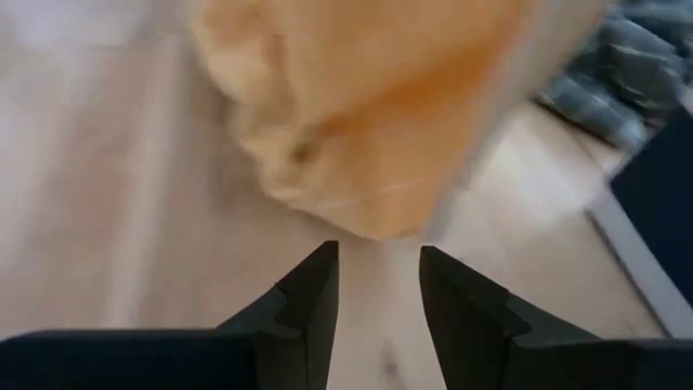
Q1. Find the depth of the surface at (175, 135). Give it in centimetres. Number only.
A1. 23.1

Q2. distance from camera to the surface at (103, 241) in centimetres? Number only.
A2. 17.9

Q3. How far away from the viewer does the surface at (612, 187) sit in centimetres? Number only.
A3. 23.1

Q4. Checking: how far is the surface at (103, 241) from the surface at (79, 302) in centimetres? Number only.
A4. 3.3

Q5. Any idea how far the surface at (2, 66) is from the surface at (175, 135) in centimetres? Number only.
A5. 13.1

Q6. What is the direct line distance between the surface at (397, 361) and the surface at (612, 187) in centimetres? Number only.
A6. 18.6

